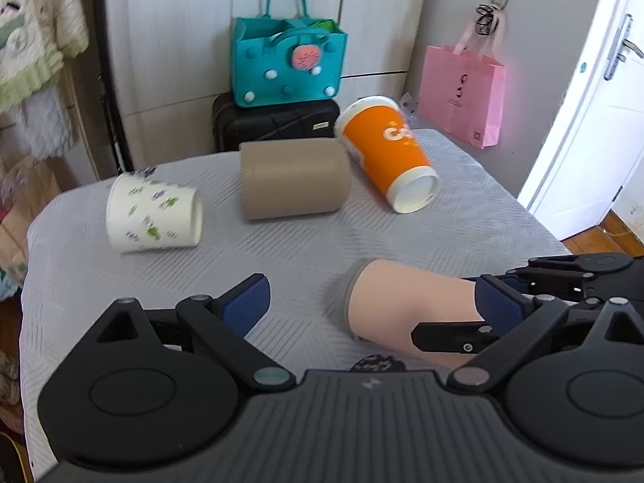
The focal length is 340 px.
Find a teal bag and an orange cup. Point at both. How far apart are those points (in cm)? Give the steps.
Teal bag: pixel (282, 61), depth ~ 76.5 cm
Orange cup: pixel (373, 129), depth ~ 38.2 cm
Gap across the image ~ 33.3 cm
Depth gap = 76.5 - 38.2 = 38.3 cm
Distance = sqrt(gap across the image**2 + depth gap**2) = sqrt(33.3**2 + 38.3**2) = 50.8 cm
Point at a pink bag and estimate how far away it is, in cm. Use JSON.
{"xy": [462, 84], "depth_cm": 97.5}
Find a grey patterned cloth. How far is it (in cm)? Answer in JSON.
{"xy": [475, 228], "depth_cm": 38.0}
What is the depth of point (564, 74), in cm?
73.2
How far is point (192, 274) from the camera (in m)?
0.265
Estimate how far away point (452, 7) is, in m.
1.016
